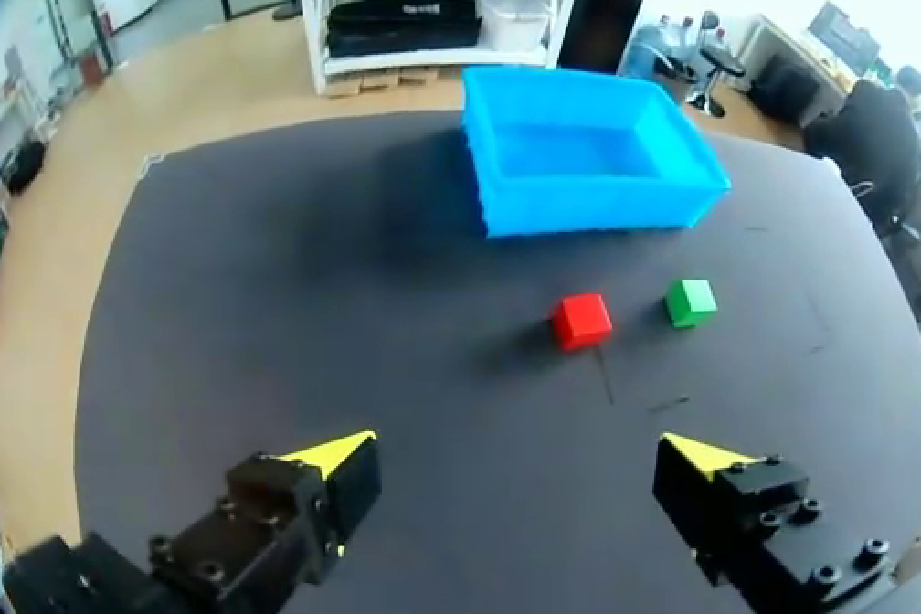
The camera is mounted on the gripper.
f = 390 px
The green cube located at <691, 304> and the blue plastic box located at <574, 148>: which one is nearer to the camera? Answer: Going with the green cube.
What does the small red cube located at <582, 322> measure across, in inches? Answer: 1.4 inches, roughly.
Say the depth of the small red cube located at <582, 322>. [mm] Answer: Somewhere near 263 millimetres.
